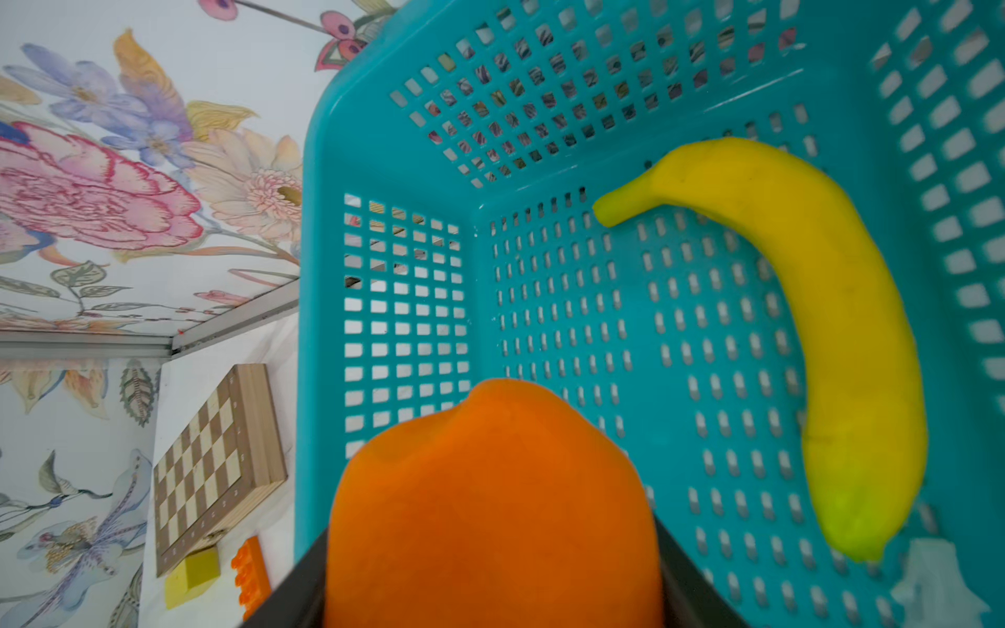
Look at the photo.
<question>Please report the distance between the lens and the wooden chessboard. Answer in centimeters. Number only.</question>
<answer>35.8</answer>
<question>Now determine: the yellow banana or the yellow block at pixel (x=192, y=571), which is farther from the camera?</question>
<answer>yellow block</answer>
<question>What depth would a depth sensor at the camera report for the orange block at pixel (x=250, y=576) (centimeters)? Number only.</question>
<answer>33.7</answer>
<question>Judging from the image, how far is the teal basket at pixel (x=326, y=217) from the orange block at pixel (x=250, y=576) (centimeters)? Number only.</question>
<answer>36.2</answer>
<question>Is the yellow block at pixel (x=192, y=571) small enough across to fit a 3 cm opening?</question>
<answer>no</answer>
